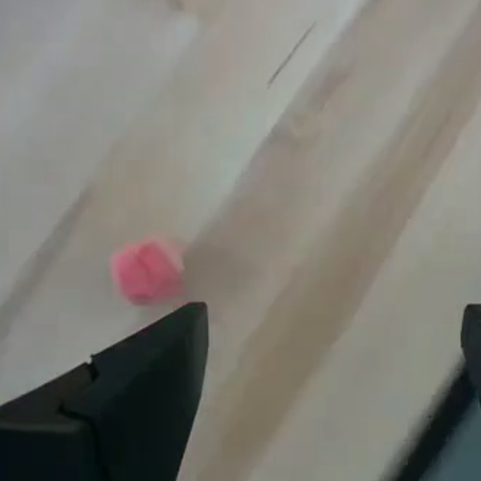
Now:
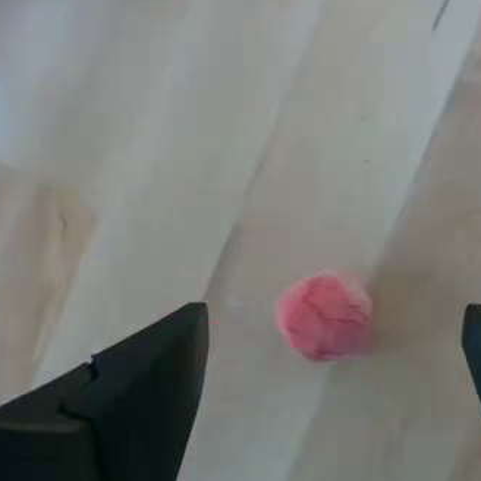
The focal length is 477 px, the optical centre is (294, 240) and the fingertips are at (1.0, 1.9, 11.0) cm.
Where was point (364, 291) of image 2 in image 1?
[180, 256]
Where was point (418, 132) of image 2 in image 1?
[243, 154]
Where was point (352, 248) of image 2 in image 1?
[179, 225]
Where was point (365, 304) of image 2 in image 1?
[179, 265]
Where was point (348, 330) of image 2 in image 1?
[164, 282]
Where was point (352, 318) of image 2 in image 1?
[168, 274]
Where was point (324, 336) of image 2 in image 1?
[148, 286]
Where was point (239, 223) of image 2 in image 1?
[91, 191]
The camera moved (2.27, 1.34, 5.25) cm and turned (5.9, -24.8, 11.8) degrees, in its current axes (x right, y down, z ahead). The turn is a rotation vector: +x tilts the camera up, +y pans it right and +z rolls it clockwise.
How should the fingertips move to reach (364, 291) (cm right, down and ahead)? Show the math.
Same point in image 1: (180, 256)
Lens distortion: small
With the camera's turn undone = (180, 256) rotated by (-5.9, 24.8, -11.8) degrees = (399, 307)
Disparity in x = 399 - 364 = 35 px
Pixels from centre = 399 - 294 = 105 px
Depth = (focal length × move right - pixels from centre × move ahead) / disparity = (477 × 2.27 - 105 × 5.25) / 35 = (1082.79 - 551.25) / 35 = 531.54 / 35 = 15.2 cm
Right of the camera = (x - centre x) × depth / focal length = (364 - 294) × 15.2 / 477 = 2.2 cm
Down from the camera = (y - centre y) × depth / focal length = (291 - 240) × 15.2 / 477 = 1.6 cm
Offset = (right, down, depth) - fingertips = (2.2, 1.6, 15.2) - (1.0, 1.9, 11.0) = (1.2, -0.3, 4.2) cm
Is that point where the fingertips would close? no
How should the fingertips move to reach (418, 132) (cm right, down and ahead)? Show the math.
Same point in image 1: (243, 154)
Lens distortion: small
With the camera's turn undone = (243, 154) rotated by (-5.9, 24.8, -11.8) degrees = (441, 192)
Disparity in y = 192 - 132 = 60 px
Pixels from centre = 192 - 240 = -48 px
Depth = (focal length × move down - pixels from centre × move ahead) / disparity = (477 × 1.34 - (-48) × 5.25) / 60 = (639.18 - (-252)) / 60 = 891.18 / 60 = 14.9 cm
Right of the camera = (x - centre x) × depth / focal length = (418 - 294) × 14.9 / 477 = 3.9 cm
Down from the camera = (y - centre y) × depth / focal length = (132 - 240) × 14.9 / 477 = -3.4 cm
Offset = (right, down, depth) - fingertips = (3.9, -3.4, 14.9) - (1.0, 1.9, 11.0) = (2.9, -5.3, 3.9) cm
Is that point where the fingertips would close? no
